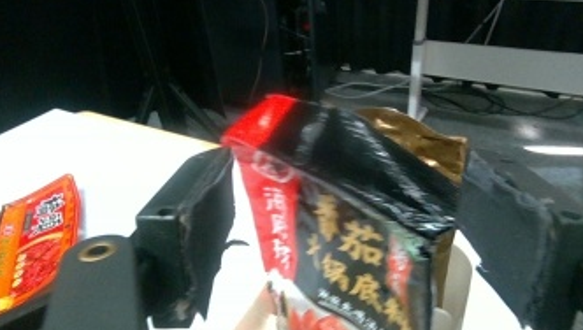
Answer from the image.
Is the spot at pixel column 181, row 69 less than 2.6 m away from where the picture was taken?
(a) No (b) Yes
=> b
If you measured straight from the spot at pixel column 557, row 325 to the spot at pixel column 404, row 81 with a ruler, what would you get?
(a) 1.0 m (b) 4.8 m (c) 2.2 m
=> c
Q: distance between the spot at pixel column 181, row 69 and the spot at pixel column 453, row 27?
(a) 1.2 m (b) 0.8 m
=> a
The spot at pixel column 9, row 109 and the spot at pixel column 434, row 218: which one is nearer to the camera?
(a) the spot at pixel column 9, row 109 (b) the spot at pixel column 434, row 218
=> b
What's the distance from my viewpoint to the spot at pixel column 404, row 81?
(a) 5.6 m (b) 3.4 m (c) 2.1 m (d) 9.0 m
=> c
